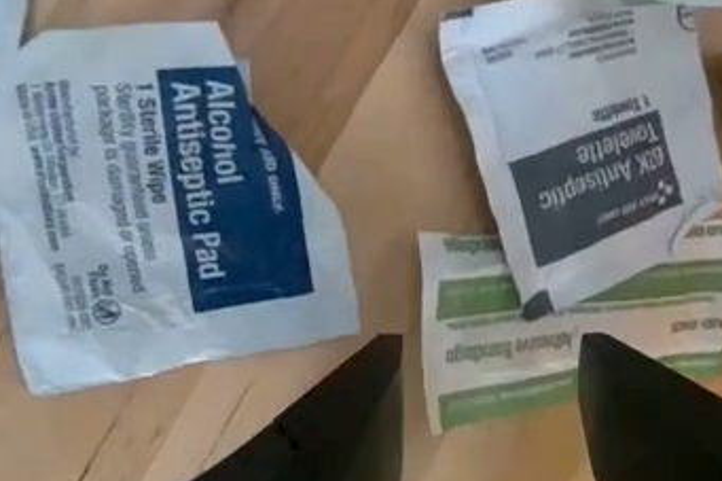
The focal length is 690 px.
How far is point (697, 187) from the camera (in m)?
0.138
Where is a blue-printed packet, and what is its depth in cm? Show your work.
Pixel: (176, 265)
Endpoints: (116, 29), (197, 360)
Size in the image = √((197 - 116)² + (360 - 29)²) = 341 px
True size ≈ 4.8 cm
Distance = focal length × true size / size in the image = 690 × 4.8 / 341 = 9.7 cm
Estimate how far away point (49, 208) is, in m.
0.093
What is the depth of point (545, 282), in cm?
12.6
